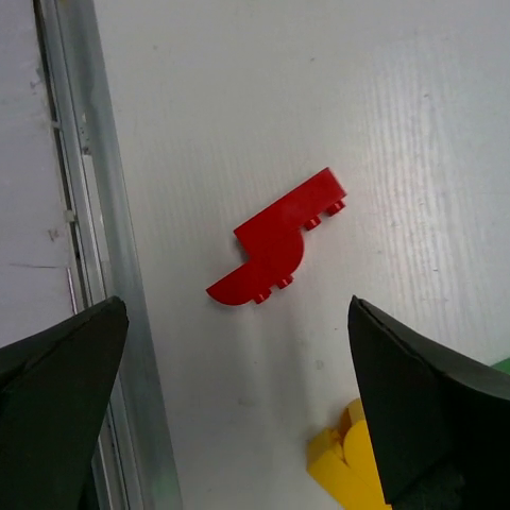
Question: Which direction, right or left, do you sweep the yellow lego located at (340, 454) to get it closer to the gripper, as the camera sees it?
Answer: left

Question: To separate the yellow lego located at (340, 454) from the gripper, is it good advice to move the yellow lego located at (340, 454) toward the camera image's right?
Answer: yes

